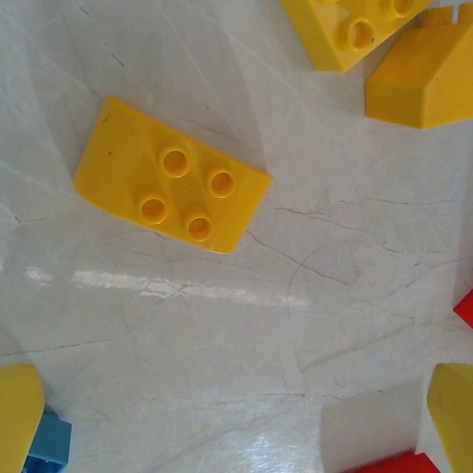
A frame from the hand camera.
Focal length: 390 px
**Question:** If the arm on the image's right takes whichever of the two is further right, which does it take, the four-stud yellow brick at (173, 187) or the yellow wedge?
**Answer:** The yellow wedge

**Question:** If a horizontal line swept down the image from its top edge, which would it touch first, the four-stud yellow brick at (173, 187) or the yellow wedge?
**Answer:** The yellow wedge

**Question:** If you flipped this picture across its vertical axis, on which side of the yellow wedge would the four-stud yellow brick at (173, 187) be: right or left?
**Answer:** Right

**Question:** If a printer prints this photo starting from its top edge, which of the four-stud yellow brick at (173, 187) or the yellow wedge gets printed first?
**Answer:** The yellow wedge

